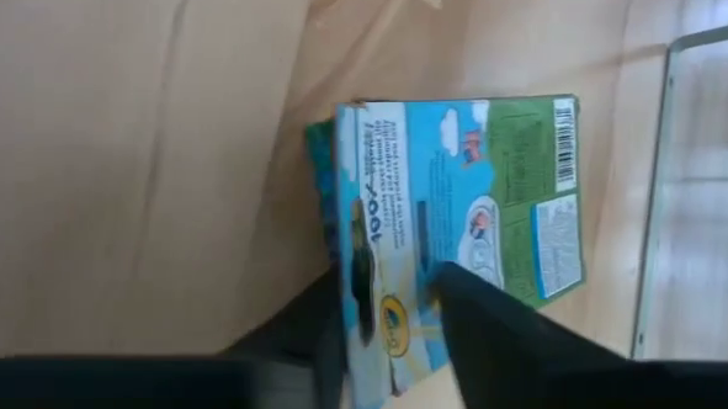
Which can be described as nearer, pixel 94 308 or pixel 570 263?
pixel 94 308

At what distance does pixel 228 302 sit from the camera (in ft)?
0.324

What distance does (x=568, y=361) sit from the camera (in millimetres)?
56

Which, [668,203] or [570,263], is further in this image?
[668,203]

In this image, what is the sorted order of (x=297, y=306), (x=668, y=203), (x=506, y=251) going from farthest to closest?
(x=668, y=203)
(x=506, y=251)
(x=297, y=306)

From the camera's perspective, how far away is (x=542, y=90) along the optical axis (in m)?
0.178

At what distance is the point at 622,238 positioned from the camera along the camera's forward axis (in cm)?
22.9

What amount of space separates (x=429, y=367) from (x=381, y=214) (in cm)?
4.2

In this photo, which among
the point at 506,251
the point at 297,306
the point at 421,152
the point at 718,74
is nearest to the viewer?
the point at 297,306

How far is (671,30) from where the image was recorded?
0.883 feet

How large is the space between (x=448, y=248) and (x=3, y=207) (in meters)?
0.094

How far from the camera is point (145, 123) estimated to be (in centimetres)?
8.7

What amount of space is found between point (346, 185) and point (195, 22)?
0.175ft

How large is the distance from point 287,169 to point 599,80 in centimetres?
18.5

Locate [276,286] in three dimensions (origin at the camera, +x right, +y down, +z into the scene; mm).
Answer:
(-23, 22, 106)

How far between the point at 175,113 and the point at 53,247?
0.037 meters

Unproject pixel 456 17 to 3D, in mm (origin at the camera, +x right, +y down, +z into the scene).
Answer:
(34, -68, 145)

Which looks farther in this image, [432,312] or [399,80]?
[399,80]

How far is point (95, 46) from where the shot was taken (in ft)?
0.268

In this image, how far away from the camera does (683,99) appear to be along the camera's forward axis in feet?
0.931

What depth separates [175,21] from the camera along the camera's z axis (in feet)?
0.297

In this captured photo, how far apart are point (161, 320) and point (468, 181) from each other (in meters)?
0.083

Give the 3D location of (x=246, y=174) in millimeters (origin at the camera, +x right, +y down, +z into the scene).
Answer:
(-29, -8, 101)
